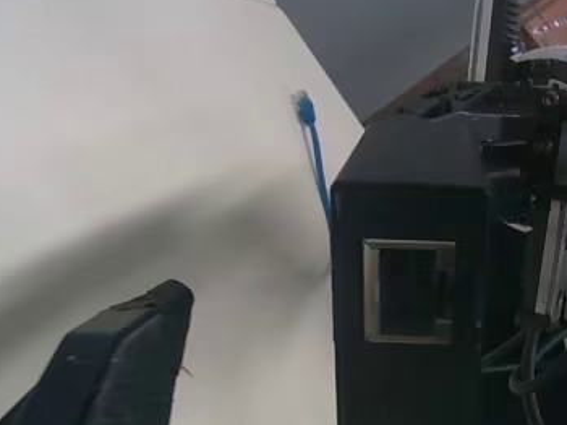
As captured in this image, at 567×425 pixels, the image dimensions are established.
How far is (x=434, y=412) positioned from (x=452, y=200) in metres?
0.03

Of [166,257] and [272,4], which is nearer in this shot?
[166,257]

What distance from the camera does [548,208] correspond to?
0.18 metres

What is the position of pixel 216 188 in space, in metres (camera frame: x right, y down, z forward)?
(-0.034, -0.012, 0.336)

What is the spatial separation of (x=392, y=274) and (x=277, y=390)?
0.664 feet

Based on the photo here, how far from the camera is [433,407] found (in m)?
0.09

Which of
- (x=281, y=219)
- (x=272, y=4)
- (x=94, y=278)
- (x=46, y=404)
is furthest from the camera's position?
(x=272, y=4)

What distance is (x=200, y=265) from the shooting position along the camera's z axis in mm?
282

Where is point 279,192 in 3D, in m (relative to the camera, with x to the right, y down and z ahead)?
(-0.002, -0.012, 0.404)

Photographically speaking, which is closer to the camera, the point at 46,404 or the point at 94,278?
the point at 46,404

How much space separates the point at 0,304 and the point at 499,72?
6.53 inches

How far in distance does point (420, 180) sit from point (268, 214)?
11.37 inches

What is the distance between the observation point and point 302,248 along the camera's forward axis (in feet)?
1.25

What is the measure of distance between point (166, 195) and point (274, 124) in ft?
0.62

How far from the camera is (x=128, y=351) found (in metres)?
0.08

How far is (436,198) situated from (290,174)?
1.172 ft

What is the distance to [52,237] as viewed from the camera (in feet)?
0.72

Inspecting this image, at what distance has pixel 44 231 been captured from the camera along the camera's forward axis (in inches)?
8.57

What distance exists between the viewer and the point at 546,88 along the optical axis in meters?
0.18

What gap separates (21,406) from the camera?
6.6 centimetres

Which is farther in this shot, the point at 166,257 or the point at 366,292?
the point at 166,257

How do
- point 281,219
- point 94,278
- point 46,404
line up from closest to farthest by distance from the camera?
point 46,404, point 94,278, point 281,219

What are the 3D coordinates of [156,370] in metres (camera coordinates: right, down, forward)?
(-0.017, 0.022, 0.088)
